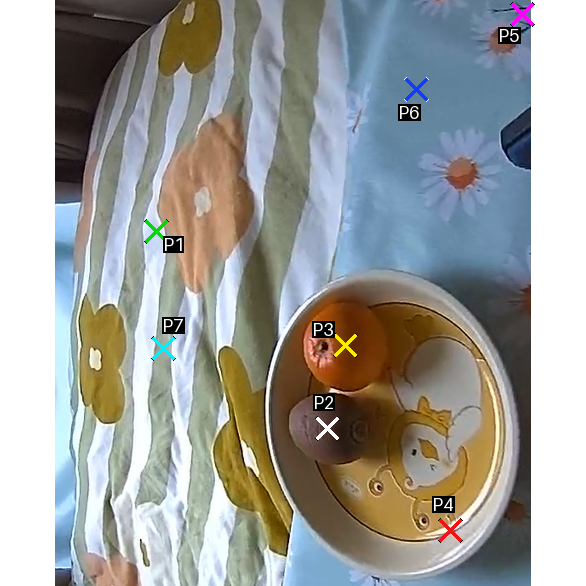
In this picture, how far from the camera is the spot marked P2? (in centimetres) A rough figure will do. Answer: 33
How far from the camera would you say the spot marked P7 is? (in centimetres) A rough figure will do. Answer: 91
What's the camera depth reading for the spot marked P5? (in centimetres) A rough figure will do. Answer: 29
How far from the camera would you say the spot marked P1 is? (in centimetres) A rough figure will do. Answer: 95
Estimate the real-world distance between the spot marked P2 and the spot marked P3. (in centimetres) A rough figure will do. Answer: 6
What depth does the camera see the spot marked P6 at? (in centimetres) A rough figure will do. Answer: 35
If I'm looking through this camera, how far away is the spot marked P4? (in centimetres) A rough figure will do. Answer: 29
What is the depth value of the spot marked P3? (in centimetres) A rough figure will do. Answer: 32
